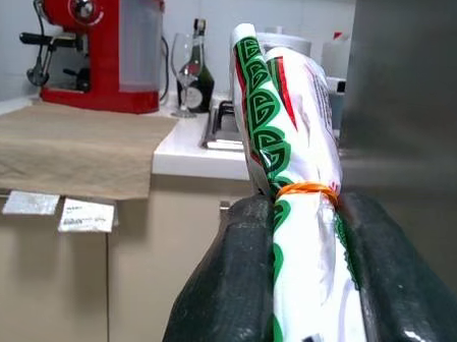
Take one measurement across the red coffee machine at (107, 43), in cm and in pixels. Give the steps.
True size ≈ 31.8 cm
Opposite edges: (21, 33), (165, 50)
Size in the image = √((165 - 21)² + (50 - 33)²) = 145 px
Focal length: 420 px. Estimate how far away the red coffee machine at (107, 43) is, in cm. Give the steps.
Distance = focal length × true size / size in the image = 420 × 31.8 / 145 = 92.1 cm
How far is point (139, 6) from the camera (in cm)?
89.9
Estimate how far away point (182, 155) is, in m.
0.664
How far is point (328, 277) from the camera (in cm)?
6.7
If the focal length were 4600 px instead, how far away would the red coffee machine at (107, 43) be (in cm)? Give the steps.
Distance = focal length × true size / size in the image = 4600 × 31.8 / 145 = 1008.8 cm
